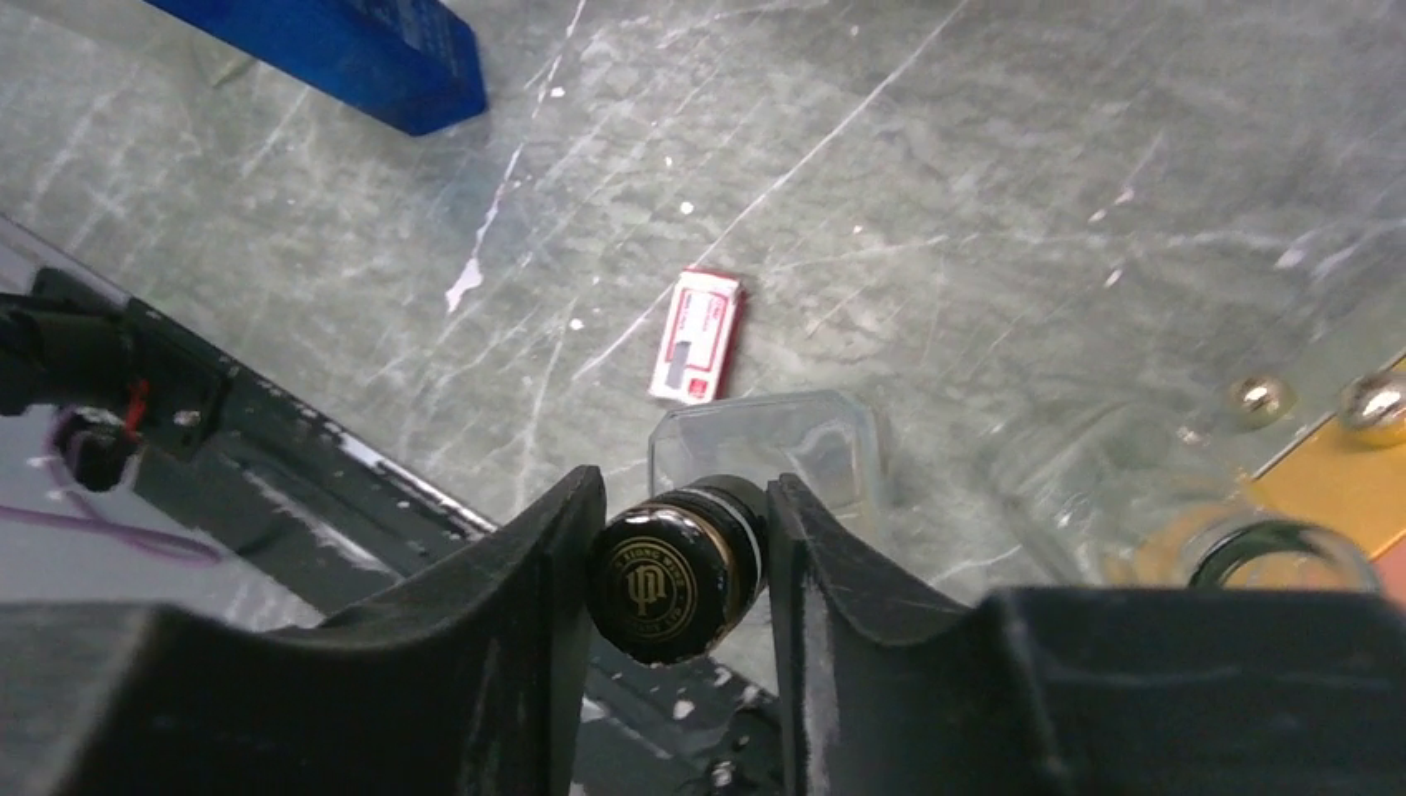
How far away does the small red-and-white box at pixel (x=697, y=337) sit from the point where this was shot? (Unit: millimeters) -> about 396 mm
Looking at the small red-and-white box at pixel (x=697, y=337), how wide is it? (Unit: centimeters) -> about 4.1 cm
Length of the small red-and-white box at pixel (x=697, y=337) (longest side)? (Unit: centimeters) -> about 7.5 cm
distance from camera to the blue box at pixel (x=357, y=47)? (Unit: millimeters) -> about 361 mm
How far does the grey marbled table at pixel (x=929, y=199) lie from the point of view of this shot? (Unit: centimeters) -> about 37.8 cm
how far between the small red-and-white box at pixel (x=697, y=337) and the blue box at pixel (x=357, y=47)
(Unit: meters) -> about 0.227 m
